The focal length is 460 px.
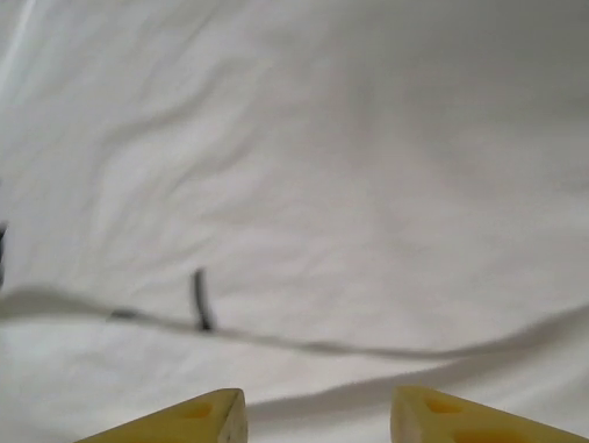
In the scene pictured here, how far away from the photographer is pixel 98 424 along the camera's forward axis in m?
0.305

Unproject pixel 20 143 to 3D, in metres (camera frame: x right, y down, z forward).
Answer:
(-0.195, -0.055, 0.329)

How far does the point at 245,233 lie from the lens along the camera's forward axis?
9.43 inches

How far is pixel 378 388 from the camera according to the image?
209mm

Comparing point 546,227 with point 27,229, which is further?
point 27,229

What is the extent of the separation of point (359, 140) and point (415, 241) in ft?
0.171

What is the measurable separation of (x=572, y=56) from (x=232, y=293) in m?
0.188

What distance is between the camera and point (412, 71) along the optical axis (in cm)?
19.3

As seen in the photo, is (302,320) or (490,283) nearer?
(490,283)

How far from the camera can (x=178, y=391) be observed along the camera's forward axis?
27.1 cm

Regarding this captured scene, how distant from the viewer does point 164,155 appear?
26.4 cm

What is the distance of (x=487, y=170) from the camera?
0.181m

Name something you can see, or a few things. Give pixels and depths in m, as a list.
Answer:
- white cloth [345, 154]: 0.210 m

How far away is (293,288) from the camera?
0.228m

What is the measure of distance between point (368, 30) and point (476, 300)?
12.6 centimetres

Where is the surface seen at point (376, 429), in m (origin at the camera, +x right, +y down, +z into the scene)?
(0.039, 0.099, 0.211)

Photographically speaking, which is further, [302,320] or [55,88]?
[55,88]

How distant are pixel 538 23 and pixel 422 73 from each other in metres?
0.046
